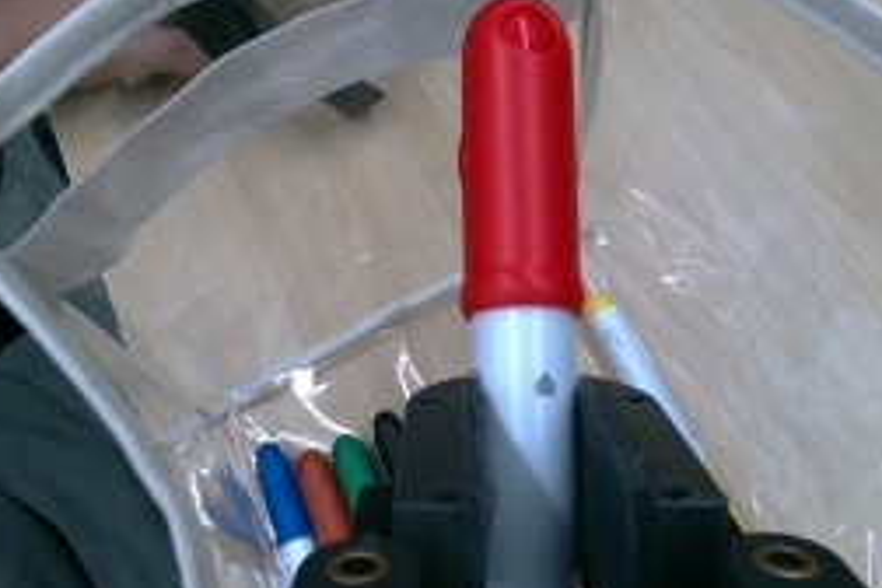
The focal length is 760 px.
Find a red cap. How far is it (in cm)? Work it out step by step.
Pixel: (516, 155)
Edges: (459, 156), (575, 153)
Size in the image = √((575 - 459)² + (156 - 153)²) = 116 px
Actual size ≈ 1.9 cm
Depth = focal length × actual size / size in the image = 760 × 1.9 / 116 = 12.4 cm
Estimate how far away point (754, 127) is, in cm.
38.0
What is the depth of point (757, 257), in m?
0.360
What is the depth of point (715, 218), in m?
0.367
